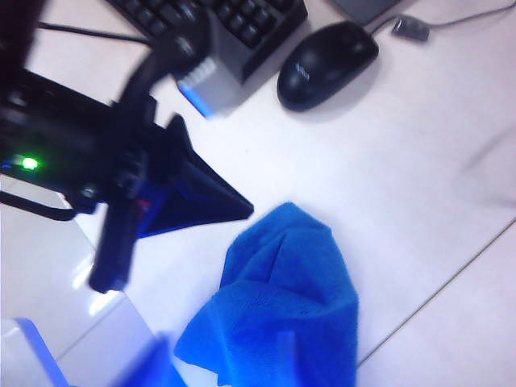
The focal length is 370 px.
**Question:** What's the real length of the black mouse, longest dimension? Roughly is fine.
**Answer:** At its longest, the black mouse measures roughly 4 in.

